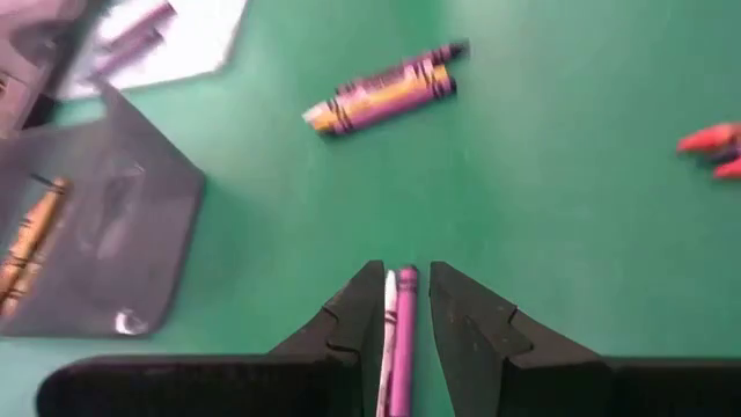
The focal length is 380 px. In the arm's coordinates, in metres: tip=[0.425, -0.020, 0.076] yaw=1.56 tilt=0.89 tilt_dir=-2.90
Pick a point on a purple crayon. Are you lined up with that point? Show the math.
Purple crayon: pixel (402, 399)
Spot straight below the gripper: (446, 330)
Offset right in the picture ≈ -0.021 m
Offset up in the picture ≈ -0.028 m
Picture right, in the arm's axes = (cos(yaw), sin(yaw)) = (cos(1.56), sin(1.56)) = (0.011, 1.000)
Picture up, in the arm's axes = (-sin(yaw), cos(yaw)) = (-1.000, 0.011)
Move = offset right × picture right + offset up × picture up = -0.021 × (0.011, 1.000) + (-0.028) × (-1.000, 0.011) = (0.028, -0.021) m
New position = tip + move = (0.425, -0.020) + (0.028, -0.021) = (0.453, -0.041) m
Length of the move = √(0.028² + (-0.021)²) = 0.035 m
Lined up (within 0.02 m)? 0.035 ≥ 0.02, so no
